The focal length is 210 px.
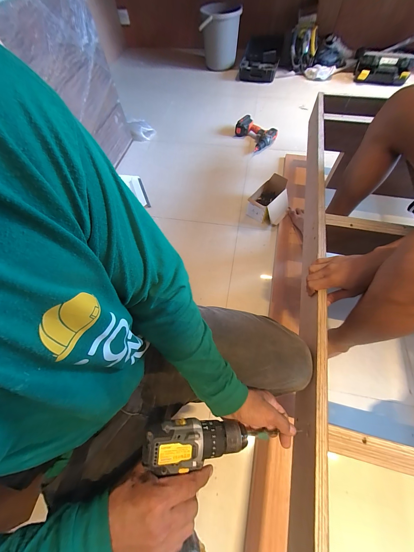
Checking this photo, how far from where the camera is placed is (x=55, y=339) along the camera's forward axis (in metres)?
0.168

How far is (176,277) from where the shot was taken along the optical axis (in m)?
0.324

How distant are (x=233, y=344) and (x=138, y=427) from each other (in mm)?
215

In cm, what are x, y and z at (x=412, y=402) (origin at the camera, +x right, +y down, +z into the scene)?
(61.6, 37.8, 63.3)

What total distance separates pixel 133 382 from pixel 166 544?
18.8cm

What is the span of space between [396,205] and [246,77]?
1.567 meters

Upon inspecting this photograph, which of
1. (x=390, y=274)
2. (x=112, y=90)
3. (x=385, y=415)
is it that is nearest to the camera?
(x=390, y=274)

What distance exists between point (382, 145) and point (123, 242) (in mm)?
734

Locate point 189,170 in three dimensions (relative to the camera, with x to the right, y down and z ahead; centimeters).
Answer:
(-10.1, -60.5, 121.5)

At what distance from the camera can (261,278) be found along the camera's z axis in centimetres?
82.6

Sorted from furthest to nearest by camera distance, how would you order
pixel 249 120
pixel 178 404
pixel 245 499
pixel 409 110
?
pixel 249 120 → pixel 245 499 → pixel 409 110 → pixel 178 404

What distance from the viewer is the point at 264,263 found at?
86.8 centimetres

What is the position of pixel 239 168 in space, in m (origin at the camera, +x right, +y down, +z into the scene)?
(0.177, -0.596, 1.167)

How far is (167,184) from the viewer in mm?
1180

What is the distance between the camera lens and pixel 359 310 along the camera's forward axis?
0.420m

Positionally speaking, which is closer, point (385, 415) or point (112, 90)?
point (385, 415)

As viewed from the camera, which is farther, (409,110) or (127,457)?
(409,110)

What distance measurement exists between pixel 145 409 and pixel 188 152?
1.331 m

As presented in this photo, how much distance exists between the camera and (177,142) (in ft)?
4.333

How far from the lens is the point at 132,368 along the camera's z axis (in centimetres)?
32.6

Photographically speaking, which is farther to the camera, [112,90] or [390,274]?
[112,90]

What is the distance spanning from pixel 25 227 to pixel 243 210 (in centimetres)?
96.0

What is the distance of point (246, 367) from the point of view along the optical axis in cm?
39.4
